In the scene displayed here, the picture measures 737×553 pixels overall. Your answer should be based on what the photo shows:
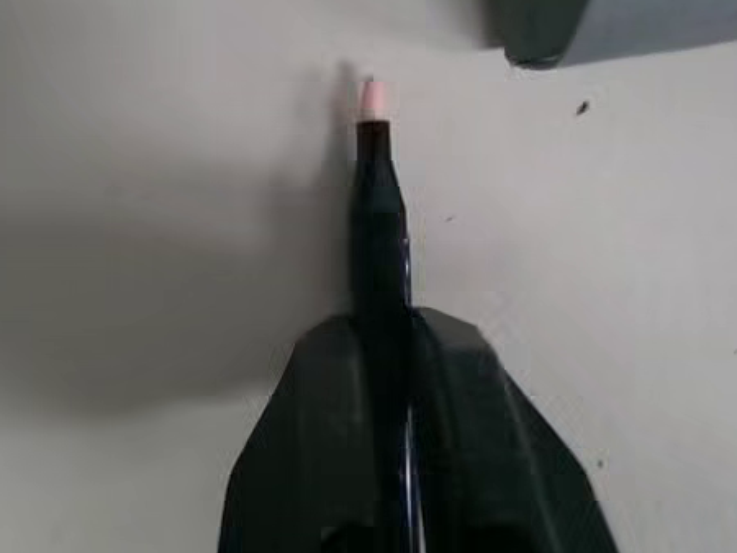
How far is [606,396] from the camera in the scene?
115 millimetres

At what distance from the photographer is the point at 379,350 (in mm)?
90

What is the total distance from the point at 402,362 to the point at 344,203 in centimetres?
2.8

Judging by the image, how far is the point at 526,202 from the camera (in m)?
0.106

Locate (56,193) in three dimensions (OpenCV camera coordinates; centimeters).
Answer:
(-4.6, -1.2, 9.1)

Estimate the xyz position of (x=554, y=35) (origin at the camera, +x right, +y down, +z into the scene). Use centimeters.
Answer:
(2.5, -3.2, 8.7)

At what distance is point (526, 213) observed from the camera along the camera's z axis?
0.350 ft

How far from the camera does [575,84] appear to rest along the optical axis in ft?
0.342

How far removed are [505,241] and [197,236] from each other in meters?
0.049

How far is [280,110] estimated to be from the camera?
9.8cm

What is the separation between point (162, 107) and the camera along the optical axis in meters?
0.093

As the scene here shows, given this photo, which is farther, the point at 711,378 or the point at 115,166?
the point at 711,378

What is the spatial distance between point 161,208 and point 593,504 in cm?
7.0

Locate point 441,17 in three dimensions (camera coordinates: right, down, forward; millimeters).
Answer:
(11, -40, 99)

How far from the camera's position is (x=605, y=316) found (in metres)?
0.113

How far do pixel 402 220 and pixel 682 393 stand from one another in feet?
0.209

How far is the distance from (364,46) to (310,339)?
0.046 meters

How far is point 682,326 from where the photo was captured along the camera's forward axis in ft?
0.381

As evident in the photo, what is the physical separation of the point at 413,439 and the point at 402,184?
0.130 ft

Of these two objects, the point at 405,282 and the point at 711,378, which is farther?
the point at 711,378
